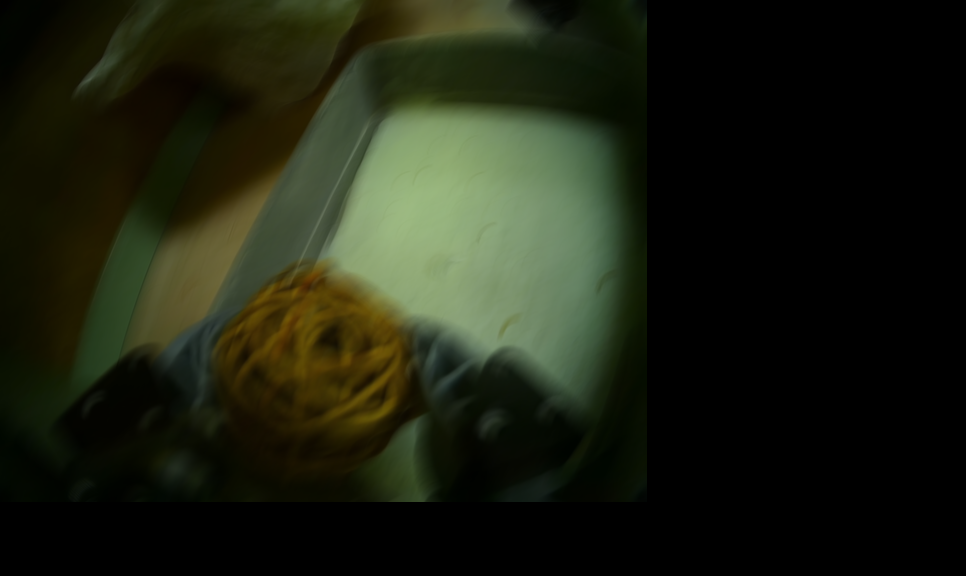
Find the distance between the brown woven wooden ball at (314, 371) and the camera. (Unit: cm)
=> ~7.0 centimeters
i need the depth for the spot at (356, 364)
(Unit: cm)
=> ~7.3 centimeters
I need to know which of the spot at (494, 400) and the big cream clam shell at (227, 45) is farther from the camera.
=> the big cream clam shell at (227, 45)
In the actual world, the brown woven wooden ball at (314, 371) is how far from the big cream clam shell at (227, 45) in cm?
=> ~21.8 centimeters
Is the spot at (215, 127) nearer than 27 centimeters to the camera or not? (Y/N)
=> N
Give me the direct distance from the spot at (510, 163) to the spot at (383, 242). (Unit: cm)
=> ~8.7 centimeters
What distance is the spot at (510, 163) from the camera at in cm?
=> ~12.7 centimeters
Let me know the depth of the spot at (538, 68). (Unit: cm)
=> ~10.8 centimeters
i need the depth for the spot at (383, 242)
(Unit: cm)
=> ~14.8 centimeters
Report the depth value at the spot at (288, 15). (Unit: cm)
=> ~11.6 centimeters
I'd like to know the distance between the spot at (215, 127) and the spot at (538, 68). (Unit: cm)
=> ~39.9 centimeters
